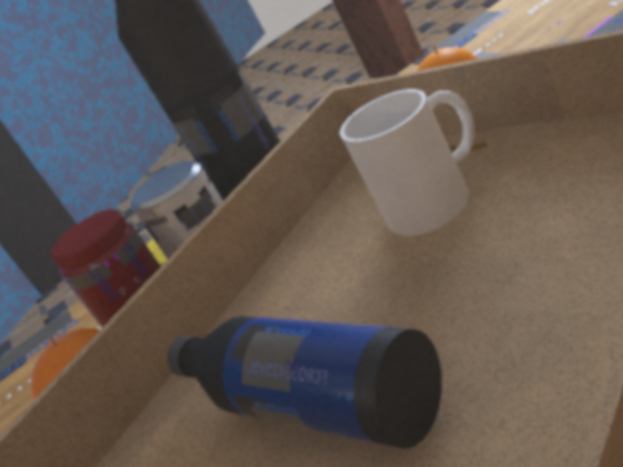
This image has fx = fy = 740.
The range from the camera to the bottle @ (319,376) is 17.2 inches.
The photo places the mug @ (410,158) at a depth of 22.9 inches.
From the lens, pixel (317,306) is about 23.8 inches away.
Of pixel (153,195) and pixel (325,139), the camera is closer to pixel (153,195).
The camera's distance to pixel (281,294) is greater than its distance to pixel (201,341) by 4.4 inches.
